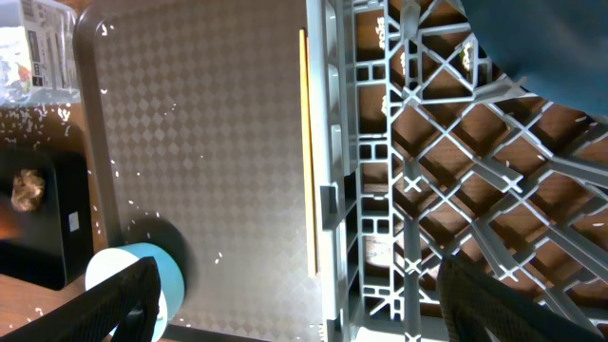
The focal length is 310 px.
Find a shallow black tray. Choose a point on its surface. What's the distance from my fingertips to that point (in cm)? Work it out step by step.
Where the fingertips would meet: pixel (300, 282), depth ≈ 9.5 cm
Shallow black tray: pixel (45, 256), depth ≈ 45.0 cm
Forward = object depth - fingertip depth = 45.0 - 9.5 = 35.5 cm
Right of the fingertips ≈ -37.7 cm
Down from the fingertips ≈ 9.4 cm
Total distance = sqrt(forward^2 + right^2 + down^2) = sqrt(35.5^2 + (-37.7)^2 + 9.4^2) = 52.6 cm
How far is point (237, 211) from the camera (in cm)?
33.5
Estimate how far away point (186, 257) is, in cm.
36.8
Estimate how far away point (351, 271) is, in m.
0.266
